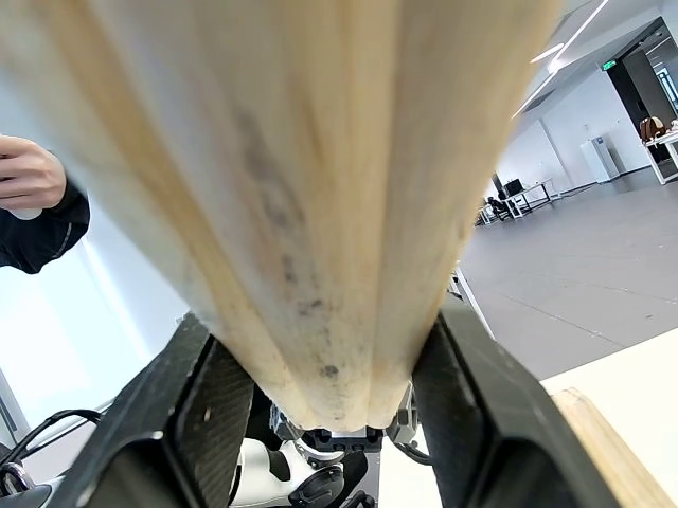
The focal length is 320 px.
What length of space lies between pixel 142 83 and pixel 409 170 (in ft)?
0.102

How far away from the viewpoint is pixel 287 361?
0.070 meters

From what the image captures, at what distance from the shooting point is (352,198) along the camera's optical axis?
4.2cm

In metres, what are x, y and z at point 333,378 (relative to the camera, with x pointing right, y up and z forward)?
(-0.001, -0.024, 0.075)

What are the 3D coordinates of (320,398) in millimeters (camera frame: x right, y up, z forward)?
(-4, -33, 86)

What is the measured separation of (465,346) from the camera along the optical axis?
0.062m

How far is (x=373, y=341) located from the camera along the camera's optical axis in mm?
65

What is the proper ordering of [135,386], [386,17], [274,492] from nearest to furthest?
1. [386,17]
2. [135,386]
3. [274,492]

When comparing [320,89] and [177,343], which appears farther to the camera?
[177,343]

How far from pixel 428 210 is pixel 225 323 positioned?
0.041 metres

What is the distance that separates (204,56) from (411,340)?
0.058 m

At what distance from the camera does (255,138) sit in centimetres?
3.6

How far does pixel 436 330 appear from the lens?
6.6 cm

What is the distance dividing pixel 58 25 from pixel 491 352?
0.249ft

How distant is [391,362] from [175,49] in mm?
65

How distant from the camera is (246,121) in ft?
0.115

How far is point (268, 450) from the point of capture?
0.404 metres

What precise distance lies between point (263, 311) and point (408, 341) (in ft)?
0.101

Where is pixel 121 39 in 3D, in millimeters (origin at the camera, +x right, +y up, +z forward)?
(-21, 23, 31)

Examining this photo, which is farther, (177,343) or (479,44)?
(177,343)

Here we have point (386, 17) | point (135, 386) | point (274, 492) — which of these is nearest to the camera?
point (386, 17)

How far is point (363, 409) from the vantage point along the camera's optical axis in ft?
0.309

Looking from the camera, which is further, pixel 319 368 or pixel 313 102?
pixel 319 368
